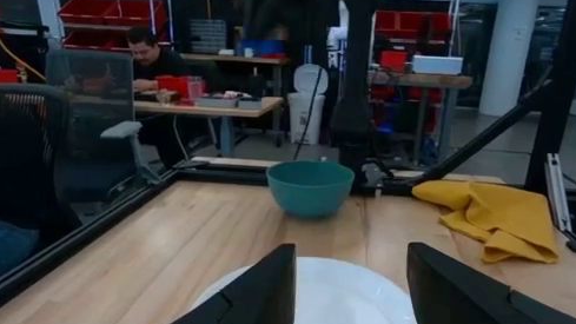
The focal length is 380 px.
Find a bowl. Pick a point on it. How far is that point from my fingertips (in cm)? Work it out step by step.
Where the fingertips would meet: pixel (356, 266), depth ≈ 11.0 cm
Bowl: pixel (311, 187), depth ≈ 61.3 cm
Ahead = object depth − fingertip depth = 61.3 − 11.0 = 50.3 cm
Right of the fingertips ≈ -2.5 cm
Down from the fingertips ≈ -3.9 cm
Straight-line distance = √(ahead² + right² + down²) = √(50.3² + (-2.5)² + (-3.9)²) = 50.5 cm
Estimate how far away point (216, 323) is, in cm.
6.2
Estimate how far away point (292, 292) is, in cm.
9.6
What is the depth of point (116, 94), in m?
2.060
